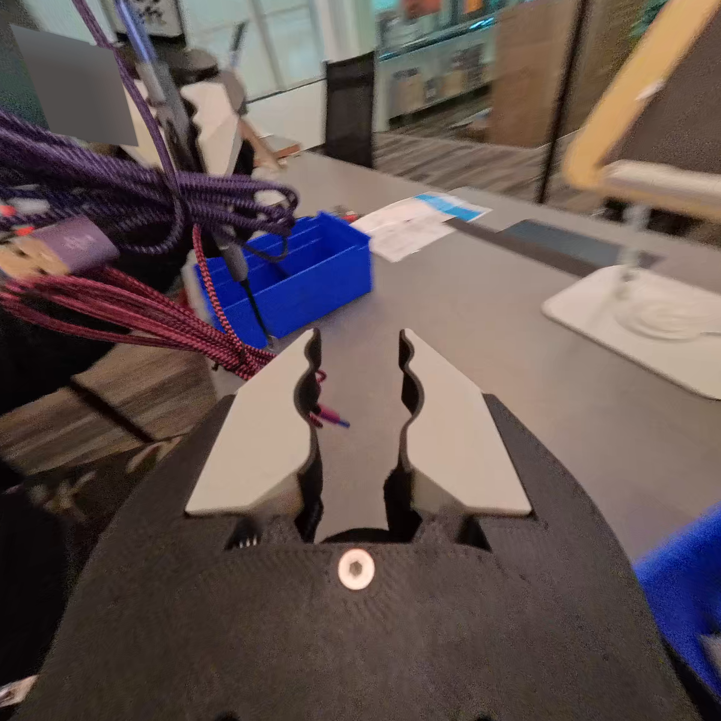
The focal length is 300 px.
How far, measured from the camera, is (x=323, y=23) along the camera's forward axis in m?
3.986

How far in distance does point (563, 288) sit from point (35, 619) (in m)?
0.724

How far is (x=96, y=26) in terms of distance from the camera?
0.116 m

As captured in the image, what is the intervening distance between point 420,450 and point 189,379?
5.875 ft

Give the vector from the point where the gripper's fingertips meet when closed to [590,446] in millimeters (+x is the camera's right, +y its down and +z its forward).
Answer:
(233, 102, 155)

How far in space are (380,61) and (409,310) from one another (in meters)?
5.523

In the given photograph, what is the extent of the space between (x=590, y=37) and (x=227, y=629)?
4.096m

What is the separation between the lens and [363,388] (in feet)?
1.365

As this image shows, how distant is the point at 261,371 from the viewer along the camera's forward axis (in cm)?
10.2

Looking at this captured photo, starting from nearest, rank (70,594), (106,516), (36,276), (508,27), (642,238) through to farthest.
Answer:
(36,276)
(70,594)
(106,516)
(642,238)
(508,27)

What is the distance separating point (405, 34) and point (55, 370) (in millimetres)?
5842

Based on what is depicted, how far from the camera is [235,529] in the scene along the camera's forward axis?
0.059 meters

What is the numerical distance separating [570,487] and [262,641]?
66 millimetres

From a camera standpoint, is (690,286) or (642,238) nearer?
(690,286)

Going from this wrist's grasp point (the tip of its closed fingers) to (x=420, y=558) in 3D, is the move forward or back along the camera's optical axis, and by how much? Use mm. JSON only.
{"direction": "back", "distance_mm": 102}

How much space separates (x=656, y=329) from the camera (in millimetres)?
376

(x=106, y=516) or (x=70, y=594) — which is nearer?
(x=70, y=594)

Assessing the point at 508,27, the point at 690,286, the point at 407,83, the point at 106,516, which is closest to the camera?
the point at 106,516

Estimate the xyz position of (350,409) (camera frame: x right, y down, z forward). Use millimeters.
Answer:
(-14, 65, 397)

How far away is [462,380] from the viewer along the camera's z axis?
99mm

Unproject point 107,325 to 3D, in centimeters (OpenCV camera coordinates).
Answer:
(-29.0, -4.0, 34.6)

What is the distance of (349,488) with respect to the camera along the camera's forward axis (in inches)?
12.84

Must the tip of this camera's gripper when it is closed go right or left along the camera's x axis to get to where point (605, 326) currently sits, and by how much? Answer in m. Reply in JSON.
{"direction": "right", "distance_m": 0.325}

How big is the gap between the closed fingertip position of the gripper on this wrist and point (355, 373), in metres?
0.288

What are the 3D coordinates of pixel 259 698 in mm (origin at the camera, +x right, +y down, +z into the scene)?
(-12, 42, 38)

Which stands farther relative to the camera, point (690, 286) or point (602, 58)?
point (602, 58)

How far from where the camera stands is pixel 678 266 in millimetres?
456
